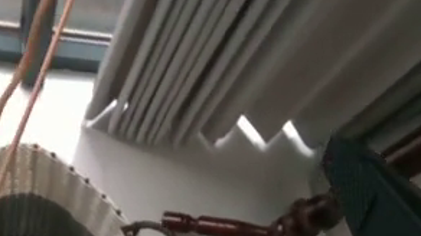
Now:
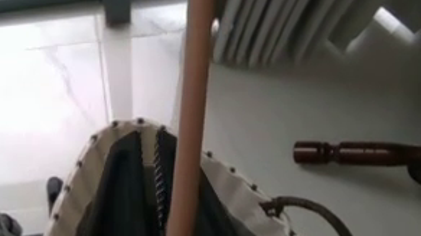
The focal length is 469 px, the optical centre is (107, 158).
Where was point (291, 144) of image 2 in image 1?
[162, 213]
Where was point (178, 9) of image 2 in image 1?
[84, 86]
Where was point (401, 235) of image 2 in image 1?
out of view
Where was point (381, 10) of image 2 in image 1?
[242, 118]
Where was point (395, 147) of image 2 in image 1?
[241, 224]
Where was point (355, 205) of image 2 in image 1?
out of view
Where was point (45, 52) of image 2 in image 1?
out of view
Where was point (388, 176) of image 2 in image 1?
out of view
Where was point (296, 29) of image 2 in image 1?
[176, 119]
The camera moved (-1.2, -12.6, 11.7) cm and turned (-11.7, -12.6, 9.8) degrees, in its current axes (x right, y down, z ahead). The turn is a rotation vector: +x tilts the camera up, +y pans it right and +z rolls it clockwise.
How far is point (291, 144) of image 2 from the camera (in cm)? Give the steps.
Match in image 1: (162, 213)
Lens distortion: small
Corrected for the turn = (162, 213) rotated by (11.7, 12.6, -9.8) degrees = (272, 97)
Disparity in y = 97 - 144 = -47 px
Pixels from centre = 97 - 158 = -61 px
Depth = (focal length · move down - pixels from centre · move ahead) / disparity = (469 · (-12.6) - (-61) · 11.7) / (-47) = (-5909.4 - (-713.7)) / (-47) = -5195.7 / (-47) = 110.5 cm
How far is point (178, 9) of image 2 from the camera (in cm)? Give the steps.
Match in image 1: (84, 86)
Lens distortion: small
Corrected for the turn = (84, 86) rotated by (11.7, 12.6, -9.8) degrees = (168, -22)
Disparity in y = -22 - 9 = -31 px
Pixels from centre = -22 - 158 = -180 px
Depth = (focal length · move down - pixels from centre · move ahead) / disparity = (469 · (-12.6) - (-180) · 11.7) / (-31) = (-5909.4 - (-2106)) / (-31) = -3803.4 / (-31) = 122.7 cm
